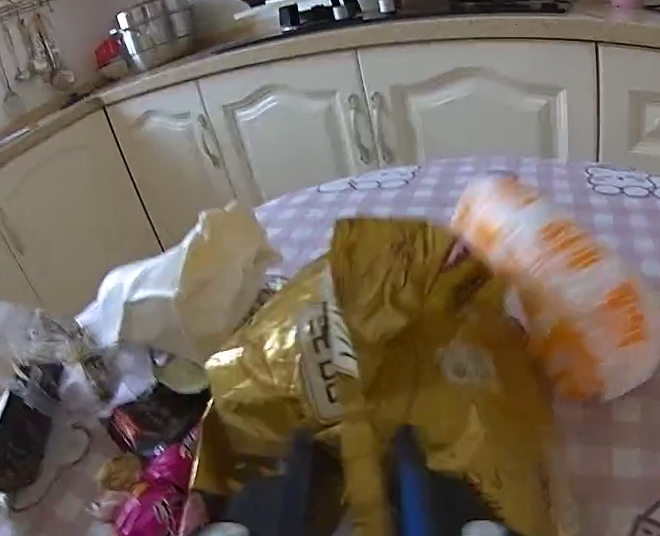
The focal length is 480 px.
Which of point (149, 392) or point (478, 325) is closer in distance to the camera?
point (478, 325)

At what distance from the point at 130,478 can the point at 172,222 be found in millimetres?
1289

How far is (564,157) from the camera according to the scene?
701 millimetres

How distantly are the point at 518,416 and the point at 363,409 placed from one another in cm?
4.8

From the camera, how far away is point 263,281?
21.6 centimetres

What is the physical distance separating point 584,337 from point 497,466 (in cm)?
6.4

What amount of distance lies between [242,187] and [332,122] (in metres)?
0.33

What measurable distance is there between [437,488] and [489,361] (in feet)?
0.17

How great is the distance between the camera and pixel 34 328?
7.22 inches

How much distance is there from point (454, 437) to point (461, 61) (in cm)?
72.6

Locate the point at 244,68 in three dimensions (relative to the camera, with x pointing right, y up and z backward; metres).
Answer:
(-0.178, 0.418, -0.918)

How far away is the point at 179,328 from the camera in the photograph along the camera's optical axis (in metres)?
0.19

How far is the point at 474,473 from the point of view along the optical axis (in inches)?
4.06

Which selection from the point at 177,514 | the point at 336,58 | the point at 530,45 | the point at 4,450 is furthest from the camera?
the point at 336,58

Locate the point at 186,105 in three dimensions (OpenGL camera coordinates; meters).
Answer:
(-0.341, 0.394, -1.057)

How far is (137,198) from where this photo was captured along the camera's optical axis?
4.477 feet

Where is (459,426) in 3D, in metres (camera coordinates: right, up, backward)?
(0.032, -0.039, -0.111)

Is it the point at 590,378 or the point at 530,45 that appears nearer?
the point at 590,378

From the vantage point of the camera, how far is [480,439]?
0.358ft

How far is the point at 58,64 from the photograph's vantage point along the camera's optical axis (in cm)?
152.6

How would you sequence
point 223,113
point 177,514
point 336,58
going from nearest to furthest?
point 177,514 → point 336,58 → point 223,113

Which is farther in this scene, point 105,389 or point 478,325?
point 105,389

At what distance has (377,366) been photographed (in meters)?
0.12
